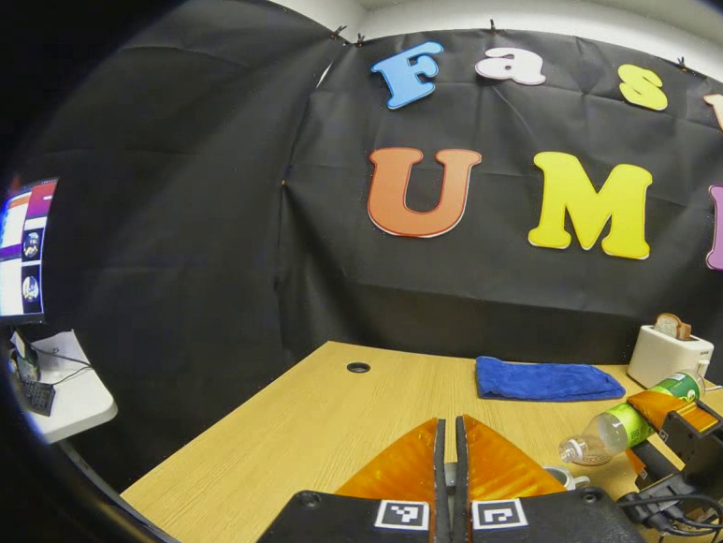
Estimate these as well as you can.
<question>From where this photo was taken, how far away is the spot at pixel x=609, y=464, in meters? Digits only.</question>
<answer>0.221</answer>
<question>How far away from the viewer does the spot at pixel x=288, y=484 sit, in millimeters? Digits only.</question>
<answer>261</answer>
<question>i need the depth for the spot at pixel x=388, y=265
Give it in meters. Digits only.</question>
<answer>0.792</answer>
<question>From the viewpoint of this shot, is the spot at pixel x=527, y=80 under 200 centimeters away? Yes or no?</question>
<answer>Yes</answer>
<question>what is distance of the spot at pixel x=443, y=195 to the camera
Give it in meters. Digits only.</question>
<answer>0.759</answer>
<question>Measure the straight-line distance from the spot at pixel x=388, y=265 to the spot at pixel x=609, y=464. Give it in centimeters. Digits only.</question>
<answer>70.4</answer>
